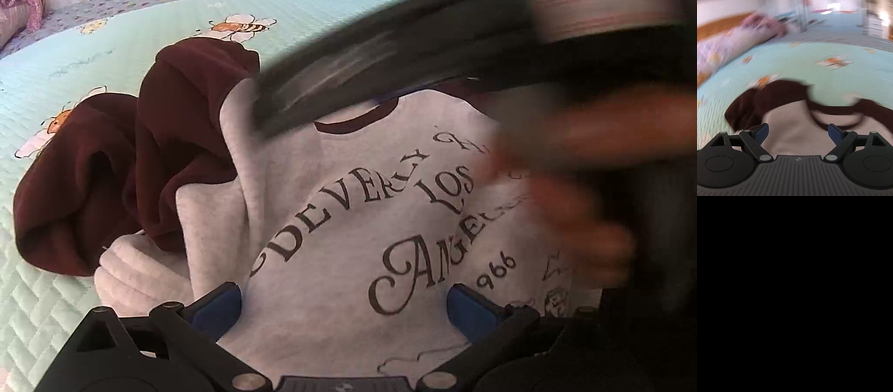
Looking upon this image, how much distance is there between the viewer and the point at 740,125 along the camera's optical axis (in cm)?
21.8

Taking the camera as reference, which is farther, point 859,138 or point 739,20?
point 739,20

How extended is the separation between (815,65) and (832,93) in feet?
0.62

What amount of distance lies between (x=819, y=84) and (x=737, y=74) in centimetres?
38.9

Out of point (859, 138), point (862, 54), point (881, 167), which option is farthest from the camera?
point (862, 54)

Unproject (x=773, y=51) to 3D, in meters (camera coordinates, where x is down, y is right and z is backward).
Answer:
(-0.299, -0.140, -0.675)

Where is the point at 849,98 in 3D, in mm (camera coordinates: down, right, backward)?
(0, 138, -263)

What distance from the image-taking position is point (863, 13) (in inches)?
54.46

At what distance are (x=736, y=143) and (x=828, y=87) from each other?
11.03 inches

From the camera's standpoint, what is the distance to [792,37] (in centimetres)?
102.9

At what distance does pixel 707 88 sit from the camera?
0.45 meters

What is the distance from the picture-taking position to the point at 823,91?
0.984ft

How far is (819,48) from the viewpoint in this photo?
1.981ft

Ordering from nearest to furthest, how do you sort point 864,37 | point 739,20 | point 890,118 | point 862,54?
point 890,118
point 862,54
point 864,37
point 739,20

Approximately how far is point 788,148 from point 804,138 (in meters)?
0.04

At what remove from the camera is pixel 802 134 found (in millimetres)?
199

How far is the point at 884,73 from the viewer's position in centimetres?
33.6

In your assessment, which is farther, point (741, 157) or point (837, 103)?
point (837, 103)

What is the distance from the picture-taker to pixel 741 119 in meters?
0.23

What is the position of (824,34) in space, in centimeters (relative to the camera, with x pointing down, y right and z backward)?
(-67.1, 30.5, -101.7)

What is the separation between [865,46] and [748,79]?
78.9cm

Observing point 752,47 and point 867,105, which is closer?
point 867,105

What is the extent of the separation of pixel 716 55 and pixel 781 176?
0.84 m
